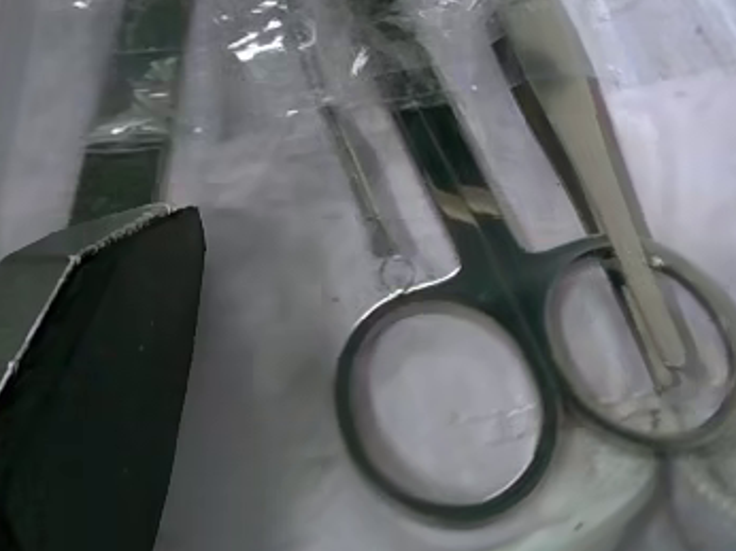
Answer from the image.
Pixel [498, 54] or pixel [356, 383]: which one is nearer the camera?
Pixel [356, 383]
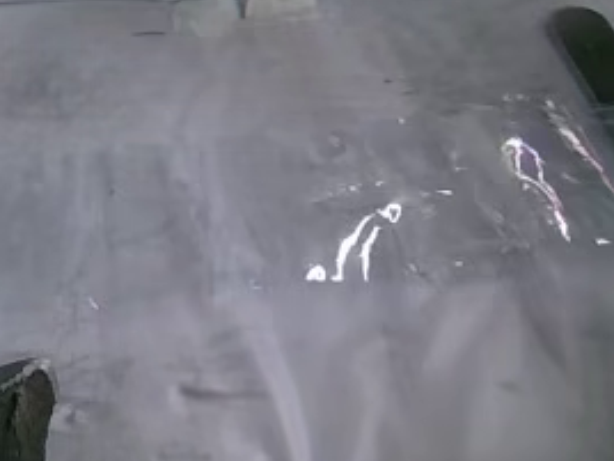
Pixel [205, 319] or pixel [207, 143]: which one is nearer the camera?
Pixel [205, 319]
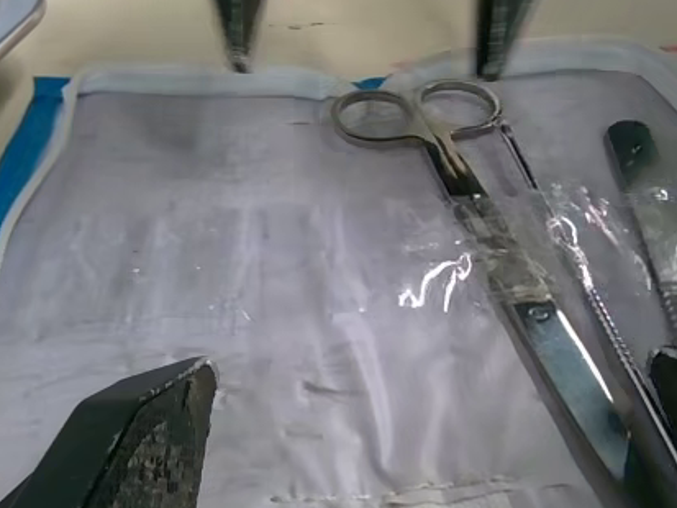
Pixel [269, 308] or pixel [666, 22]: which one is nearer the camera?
Pixel [269, 308]
